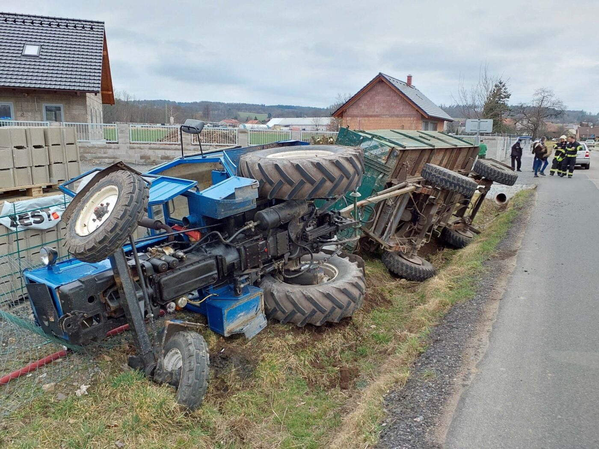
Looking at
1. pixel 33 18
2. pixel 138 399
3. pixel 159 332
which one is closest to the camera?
pixel 138 399

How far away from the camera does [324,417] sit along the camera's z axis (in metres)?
3.61

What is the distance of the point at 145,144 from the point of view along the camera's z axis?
17.3 meters

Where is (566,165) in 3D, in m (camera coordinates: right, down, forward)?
(10.24, -2.26, 17.30)

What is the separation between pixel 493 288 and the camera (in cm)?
565

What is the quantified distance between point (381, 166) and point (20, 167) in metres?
4.99

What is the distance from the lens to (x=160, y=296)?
11.6 feet

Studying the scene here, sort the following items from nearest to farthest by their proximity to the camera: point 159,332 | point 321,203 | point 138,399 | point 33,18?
point 138,399 → point 159,332 → point 321,203 → point 33,18

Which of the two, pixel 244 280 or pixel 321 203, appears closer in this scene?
pixel 244 280

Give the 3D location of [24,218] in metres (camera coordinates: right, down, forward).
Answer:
(-3.27, -0.07, 5.36)

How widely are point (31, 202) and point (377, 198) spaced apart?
4433 millimetres

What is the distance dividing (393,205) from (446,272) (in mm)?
1309

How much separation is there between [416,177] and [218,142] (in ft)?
37.3

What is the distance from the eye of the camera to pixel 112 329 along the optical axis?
352 centimetres

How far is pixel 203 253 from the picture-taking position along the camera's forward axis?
3967 mm

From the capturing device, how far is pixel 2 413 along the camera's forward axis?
128 inches

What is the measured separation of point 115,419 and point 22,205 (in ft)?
11.5

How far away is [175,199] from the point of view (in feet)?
15.5

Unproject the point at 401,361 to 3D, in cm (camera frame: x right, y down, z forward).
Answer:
(91, 121, 401)

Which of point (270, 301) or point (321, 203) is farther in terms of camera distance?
point (321, 203)

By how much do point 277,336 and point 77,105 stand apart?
59.6ft

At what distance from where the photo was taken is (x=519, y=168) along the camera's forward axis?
19.7 metres

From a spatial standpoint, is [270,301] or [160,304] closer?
[160,304]
